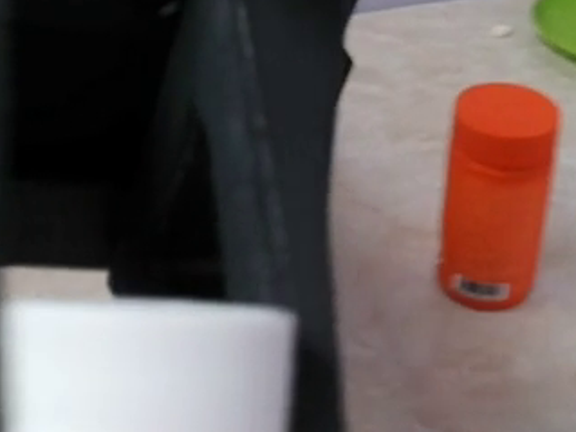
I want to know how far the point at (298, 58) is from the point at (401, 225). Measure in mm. Around 420 millimetres.
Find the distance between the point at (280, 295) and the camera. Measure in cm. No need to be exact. Approximately 10 centimetres.
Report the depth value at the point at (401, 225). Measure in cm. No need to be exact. Maybe 53 centimetres.
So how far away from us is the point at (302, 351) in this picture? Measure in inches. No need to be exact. I'd say 4 inches.
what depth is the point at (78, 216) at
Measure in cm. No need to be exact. Around 15 centimetres.
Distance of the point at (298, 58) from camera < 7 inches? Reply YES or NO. YES
